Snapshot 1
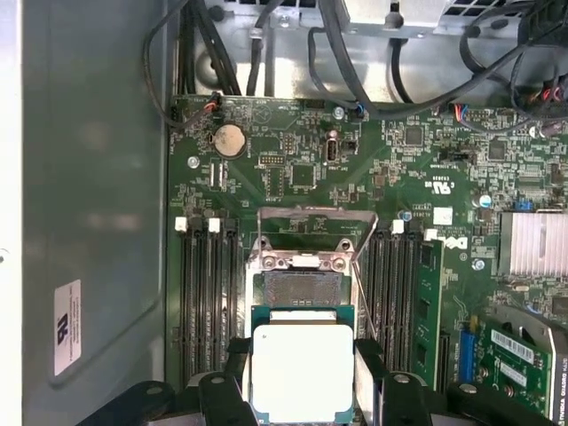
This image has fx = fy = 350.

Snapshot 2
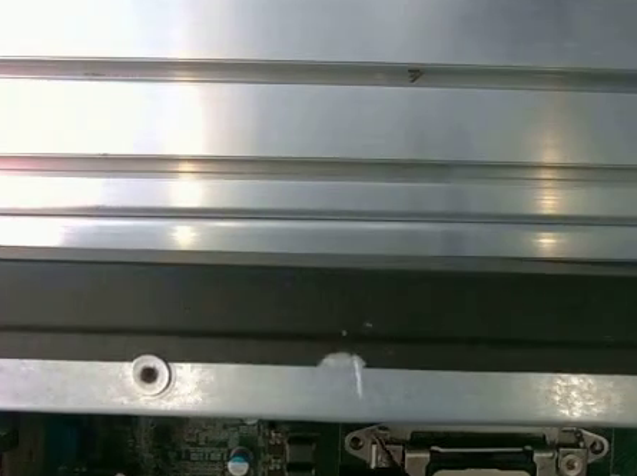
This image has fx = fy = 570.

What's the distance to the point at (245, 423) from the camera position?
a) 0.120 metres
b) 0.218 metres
b
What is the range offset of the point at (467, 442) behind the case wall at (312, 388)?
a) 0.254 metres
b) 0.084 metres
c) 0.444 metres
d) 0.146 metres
d
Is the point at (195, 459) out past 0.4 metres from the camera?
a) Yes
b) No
b
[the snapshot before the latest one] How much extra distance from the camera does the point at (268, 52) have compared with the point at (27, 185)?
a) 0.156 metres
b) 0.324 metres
a
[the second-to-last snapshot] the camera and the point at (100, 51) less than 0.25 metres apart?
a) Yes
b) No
a
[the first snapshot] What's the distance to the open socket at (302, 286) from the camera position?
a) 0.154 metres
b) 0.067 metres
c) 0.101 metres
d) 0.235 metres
d
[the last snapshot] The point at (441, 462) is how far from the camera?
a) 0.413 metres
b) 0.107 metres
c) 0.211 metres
c
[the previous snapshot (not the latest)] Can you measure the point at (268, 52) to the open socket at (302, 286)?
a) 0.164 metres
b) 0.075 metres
a
